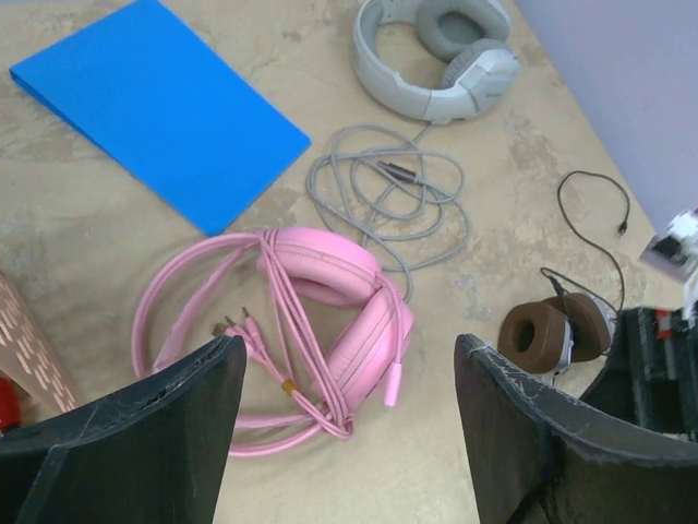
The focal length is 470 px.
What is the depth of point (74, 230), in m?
0.39
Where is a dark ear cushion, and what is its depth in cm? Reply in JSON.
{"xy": [531, 333], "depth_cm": 48.7}
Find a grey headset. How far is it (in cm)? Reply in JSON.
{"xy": [464, 26], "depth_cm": 58.7}
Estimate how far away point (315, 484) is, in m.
0.40
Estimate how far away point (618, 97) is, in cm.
68.0
